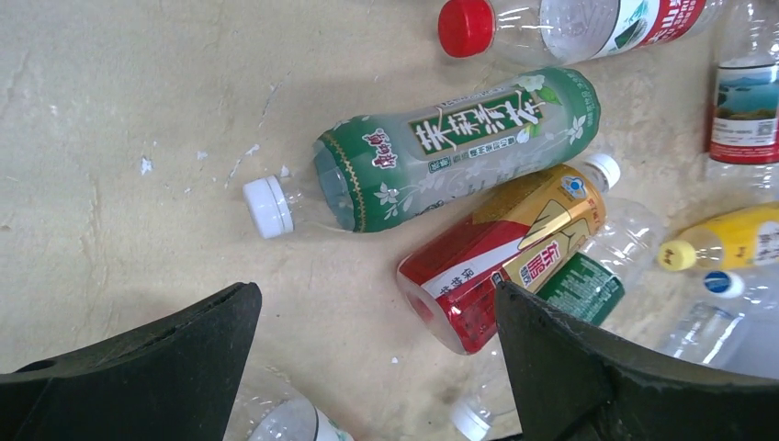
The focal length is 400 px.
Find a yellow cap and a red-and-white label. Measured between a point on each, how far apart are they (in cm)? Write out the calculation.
Yellow cap: pixel (677, 257), depth ≈ 39.3 cm
Red-and-white label: pixel (745, 128), depth ≈ 36.4 cm
Offset across the image ≈ 13.0 cm
Depth offset = 39.3 − 36.4 = 2.9 cm
Straight-line distance = √(offset across the image² + depth offset²) = √(13.0² + 2.9²) = 13.3 cm
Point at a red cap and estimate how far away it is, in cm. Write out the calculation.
Pixel: (466, 23)
Edge pixels: (438, 28), (493, 28)
Apparent size = 493 − 438 = 55 px
True size ≈ 3.2 cm
Distance from the camera = focal length × true size / apparent size = 400 × 3.2 / 55 = 23.3 cm
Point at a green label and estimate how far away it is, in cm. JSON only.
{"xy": [582, 289], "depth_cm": 29.5}
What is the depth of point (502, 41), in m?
0.23
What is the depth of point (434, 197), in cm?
21.8
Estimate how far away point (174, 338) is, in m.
0.09
